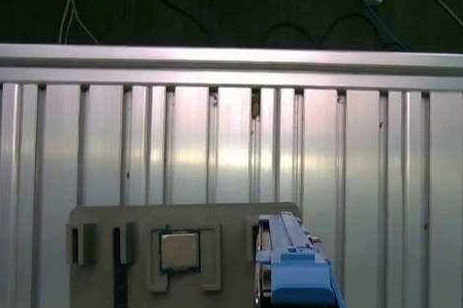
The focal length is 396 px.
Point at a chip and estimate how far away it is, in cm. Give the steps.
Pixel: (179, 253)
Opposite edges: (179, 231), (179, 270)
Size in pixels = 270 - 231 = 39 px
Physical size ≈ 3.5 cm
Depth = focal length × physical size / size in pixels = 396 × 3.5 / 39 = 35.5 cm
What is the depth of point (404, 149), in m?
0.373
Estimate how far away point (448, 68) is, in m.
0.370
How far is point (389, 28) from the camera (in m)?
1.233
